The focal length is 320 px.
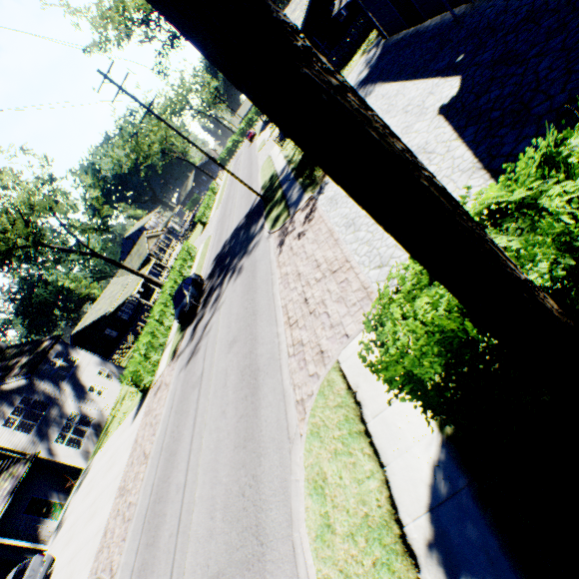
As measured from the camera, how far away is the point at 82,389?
28.6 m

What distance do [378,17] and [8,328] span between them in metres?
73.3

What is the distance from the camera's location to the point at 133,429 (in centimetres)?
1940

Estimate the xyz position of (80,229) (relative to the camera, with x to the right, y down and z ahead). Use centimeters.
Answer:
(-2196, -640, 3408)

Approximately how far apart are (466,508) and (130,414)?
904 inches

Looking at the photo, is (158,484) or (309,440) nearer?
(309,440)

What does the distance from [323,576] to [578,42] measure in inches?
458

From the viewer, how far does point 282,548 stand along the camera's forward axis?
6.19m

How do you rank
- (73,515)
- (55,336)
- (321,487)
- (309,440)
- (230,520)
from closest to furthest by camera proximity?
(321,487), (309,440), (230,520), (73,515), (55,336)

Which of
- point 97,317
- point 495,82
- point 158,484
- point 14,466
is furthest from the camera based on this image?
point 97,317

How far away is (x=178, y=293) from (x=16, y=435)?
14986 mm

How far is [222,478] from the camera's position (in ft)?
29.7

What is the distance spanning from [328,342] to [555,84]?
765 centimetres

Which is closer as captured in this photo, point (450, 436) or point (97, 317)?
point (450, 436)

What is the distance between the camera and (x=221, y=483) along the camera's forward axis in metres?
8.95

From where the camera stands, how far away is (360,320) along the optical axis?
7734mm

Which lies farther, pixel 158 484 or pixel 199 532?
pixel 158 484

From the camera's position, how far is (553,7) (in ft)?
26.5

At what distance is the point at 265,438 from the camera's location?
839 cm

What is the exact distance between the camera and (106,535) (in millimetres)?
13782

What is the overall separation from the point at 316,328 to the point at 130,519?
10956 millimetres

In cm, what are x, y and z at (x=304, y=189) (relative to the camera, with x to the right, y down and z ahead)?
(86, -542, 1707)

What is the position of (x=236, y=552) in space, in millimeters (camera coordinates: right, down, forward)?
(-1149, 5706, 7107)
